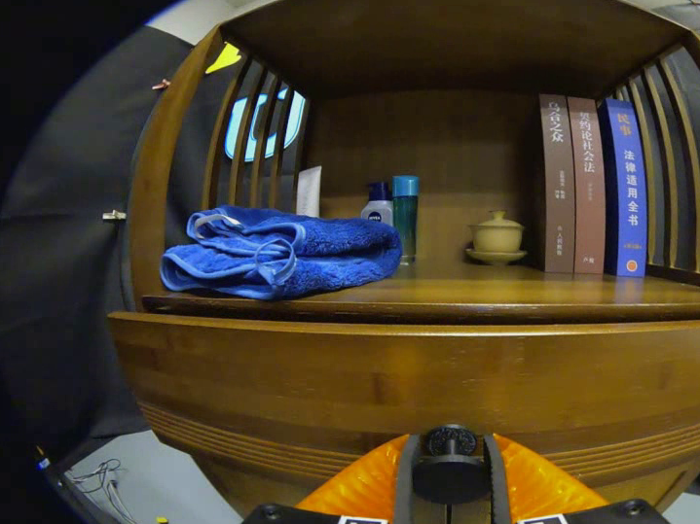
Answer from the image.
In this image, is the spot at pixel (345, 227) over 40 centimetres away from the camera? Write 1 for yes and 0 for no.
0
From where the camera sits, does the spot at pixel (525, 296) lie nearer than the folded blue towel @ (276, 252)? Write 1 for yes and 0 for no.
1
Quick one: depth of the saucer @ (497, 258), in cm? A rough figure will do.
38 centimetres
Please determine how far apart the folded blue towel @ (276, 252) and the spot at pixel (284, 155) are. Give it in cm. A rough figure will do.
35 centimetres
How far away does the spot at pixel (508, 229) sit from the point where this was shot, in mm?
374 millimetres
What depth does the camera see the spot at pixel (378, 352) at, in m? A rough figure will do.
0.14 metres
